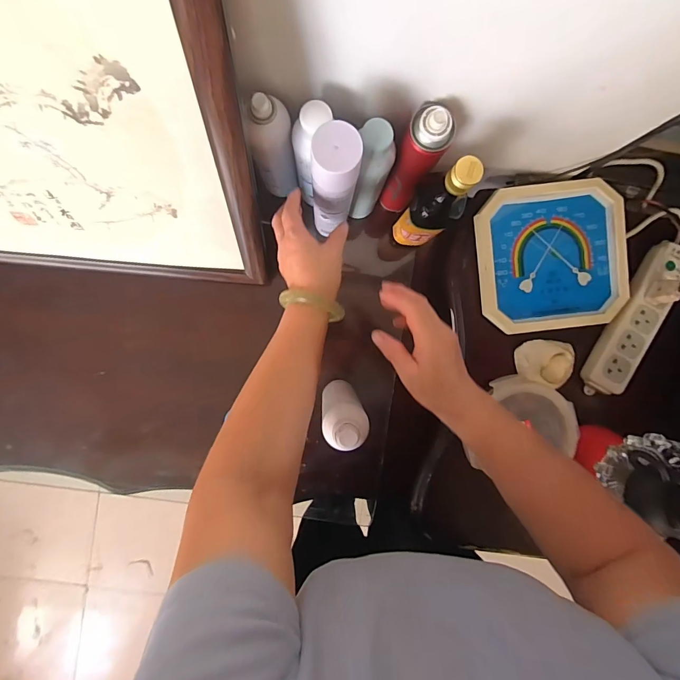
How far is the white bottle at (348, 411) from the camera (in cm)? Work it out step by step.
Endpoints: (345, 380), (345, 451)
Real span ≈ 9.5 cm
Span in pixels = 451 - 380 = 71 px
Focal length ≈ 380 px
Depth = focal length × real span / span in pixels = 380 × 9.5 / 71 = 50.8 cm
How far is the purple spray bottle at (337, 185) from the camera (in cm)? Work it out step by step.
Endpoints: (328, 121), (328, 235)
Real span ≈ 13.8 cm
Span in pixels = 235 - 121 = 114 px
Depth = focal length × real span / span in pixels = 380 × 13.8 / 114 = 46.0 cm
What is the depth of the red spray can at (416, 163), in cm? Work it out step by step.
Endpoints: (444, 105), (390, 212)
Real span ≈ 16.1 cm
Span in pixels = √((444 - 390)² + (212 - 105)²) = 120 px
Depth = focal length × real span / span in pixels = 380 × 16.1 / 120 = 51.0 cm
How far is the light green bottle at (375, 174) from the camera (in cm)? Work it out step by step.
Endpoints: (376, 117), (364, 218)
Real span ≈ 13.9 cm
Span in pixels = √((376 - 364)² + (218 - 117)²) = 102 px
Depth = focal length × real span / span in pixels = 380 × 13.9 / 102 = 51.8 cm
